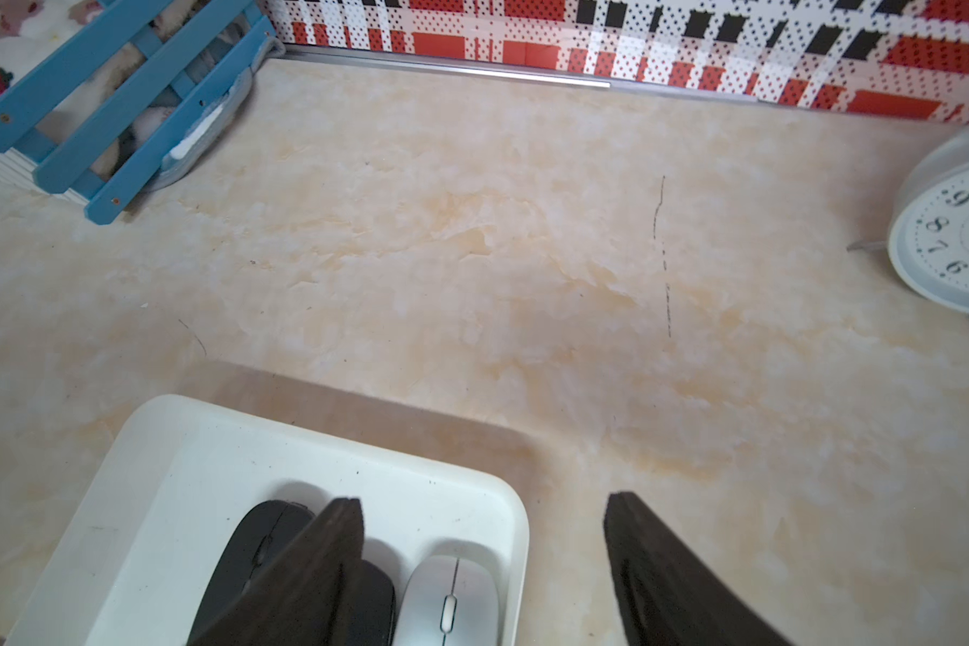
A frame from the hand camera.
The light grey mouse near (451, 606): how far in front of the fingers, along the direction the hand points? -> 1.9 in
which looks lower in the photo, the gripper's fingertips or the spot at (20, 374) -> The gripper's fingertips
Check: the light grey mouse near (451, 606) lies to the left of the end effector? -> Yes
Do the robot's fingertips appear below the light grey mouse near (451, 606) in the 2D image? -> No
